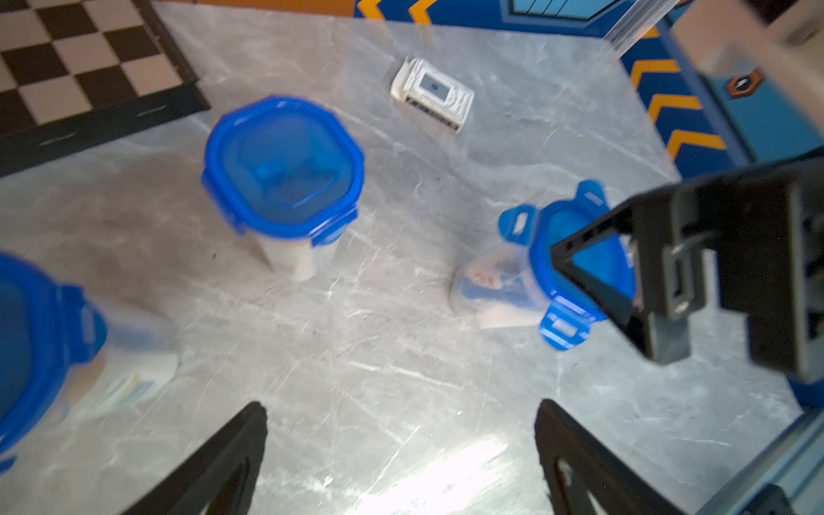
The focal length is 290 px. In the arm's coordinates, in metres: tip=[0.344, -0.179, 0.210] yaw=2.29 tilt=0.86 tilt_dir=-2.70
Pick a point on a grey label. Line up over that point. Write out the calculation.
Grey label: pixel (431, 93)
Spot straight below the gripper: (340, 382)
Offset right in the image ≈ 0.095 m
Offset up in the image ≈ 0.335 m
Image right, in the arm's axes = (cos(yaw), sin(yaw)) = (cos(2.29), sin(2.29)) = (-0.659, 0.752)
Image up, in the arm's axes = (-sin(yaw), cos(yaw)) = (-0.752, -0.659)
Move = offset right * image right + offset up * image up = 0.095 * (-0.659, 0.752) + 0.335 * (-0.752, -0.659) = (-0.315, -0.149) m
Target = tip + move = (0.344, -0.179) + (-0.315, -0.149) = (0.029, -0.328) m
Length of the move = sqrt((-0.315)^2 + (-0.149)^2) = 0.348 m
Lined up before moving (within 0.02 m)? 0.348 >= 0.02, so no
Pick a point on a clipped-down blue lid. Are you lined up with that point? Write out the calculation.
Clipped-down blue lid: pixel (283, 165)
Spot straight below the gripper: (340, 382)
Offset right in the image ≈ -0.055 m
Offset up in the image ≈ 0.116 m
Image right, in the arm's axes = (cos(yaw), sin(yaw)) = (cos(2.29), sin(2.29)) = (-0.659, 0.752)
Image up, in the arm's axes = (-sin(yaw), cos(yaw)) = (-0.752, -0.659)
Move = offset right * image right + offset up * image up = -0.055 * (-0.659, 0.752) + 0.116 * (-0.752, -0.659) = (-0.051, -0.118) m
Target = tip + move = (0.344, -0.179) + (-0.051, -0.118) = (0.293, -0.297) m
Length of the move = sqrt((-0.051)^2 + (-0.118)^2) = 0.129 m
Lined up (within 0.02 m)? 0.129 >= 0.02, so no
